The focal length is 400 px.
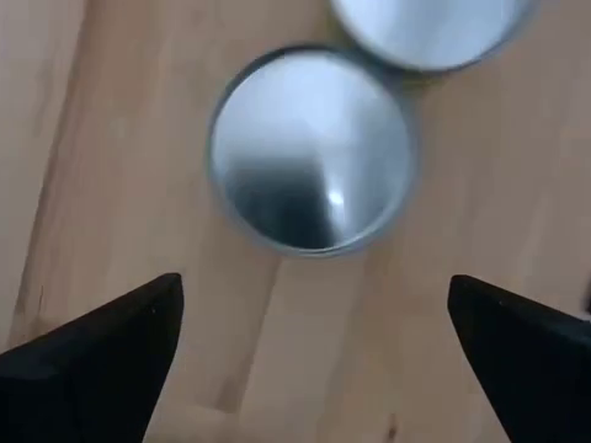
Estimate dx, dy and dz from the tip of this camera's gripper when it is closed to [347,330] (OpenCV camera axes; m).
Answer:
(0.022, 0.043, 0.122)

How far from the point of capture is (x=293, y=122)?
125 millimetres

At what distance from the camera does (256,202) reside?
0.126 metres

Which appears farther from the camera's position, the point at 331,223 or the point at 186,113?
the point at 186,113

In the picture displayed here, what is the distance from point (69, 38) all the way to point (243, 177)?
16.2cm

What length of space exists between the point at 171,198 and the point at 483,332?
176mm

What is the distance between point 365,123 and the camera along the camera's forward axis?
4.97 inches

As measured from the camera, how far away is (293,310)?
0.752 ft

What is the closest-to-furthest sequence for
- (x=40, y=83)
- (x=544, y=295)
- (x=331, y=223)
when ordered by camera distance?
1. (x=331, y=223)
2. (x=40, y=83)
3. (x=544, y=295)

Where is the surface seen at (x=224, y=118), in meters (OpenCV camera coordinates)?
(-0.022, -0.032, 0.125)

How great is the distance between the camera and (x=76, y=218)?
8.65 inches

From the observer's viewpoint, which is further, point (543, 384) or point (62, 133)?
point (62, 133)

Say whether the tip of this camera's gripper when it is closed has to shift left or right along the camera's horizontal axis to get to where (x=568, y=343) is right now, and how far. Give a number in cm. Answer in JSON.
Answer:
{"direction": "right", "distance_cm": 3.9}

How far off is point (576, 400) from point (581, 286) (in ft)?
0.680

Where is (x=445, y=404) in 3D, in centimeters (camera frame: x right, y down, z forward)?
(8.9, 10.9, 23.8)

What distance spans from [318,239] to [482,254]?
145 millimetres

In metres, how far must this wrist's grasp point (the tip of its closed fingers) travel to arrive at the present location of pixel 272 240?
0.028

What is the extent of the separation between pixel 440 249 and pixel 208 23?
18.0 cm

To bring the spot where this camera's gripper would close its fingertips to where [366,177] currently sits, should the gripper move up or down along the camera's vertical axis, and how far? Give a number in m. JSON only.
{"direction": "up", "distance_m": 0.034}

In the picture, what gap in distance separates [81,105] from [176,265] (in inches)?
4.02

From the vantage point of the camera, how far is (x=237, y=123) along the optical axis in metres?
0.125

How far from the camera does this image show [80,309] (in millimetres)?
223

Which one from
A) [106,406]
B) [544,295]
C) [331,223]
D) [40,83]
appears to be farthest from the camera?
[544,295]

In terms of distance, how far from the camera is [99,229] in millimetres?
221

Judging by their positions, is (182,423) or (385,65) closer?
(385,65)

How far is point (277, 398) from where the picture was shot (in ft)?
0.763

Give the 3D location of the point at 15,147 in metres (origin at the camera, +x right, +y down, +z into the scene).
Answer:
(-0.155, -0.041, 0.215)
